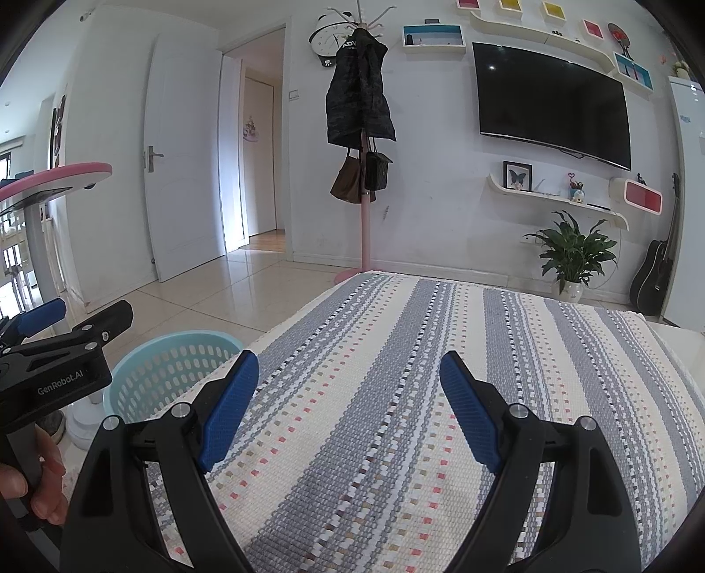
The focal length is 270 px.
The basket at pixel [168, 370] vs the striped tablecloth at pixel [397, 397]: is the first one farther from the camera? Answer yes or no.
Yes.
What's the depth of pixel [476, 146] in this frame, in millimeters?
1313 mm from the camera.
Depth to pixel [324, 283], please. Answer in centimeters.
162.9 cm.
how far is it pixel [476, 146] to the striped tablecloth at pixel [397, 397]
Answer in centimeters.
My estimate is 156.9 cm.
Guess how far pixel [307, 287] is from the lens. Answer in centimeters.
Close to 156.7 cm.
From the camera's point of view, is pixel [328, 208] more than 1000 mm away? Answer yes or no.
Yes.
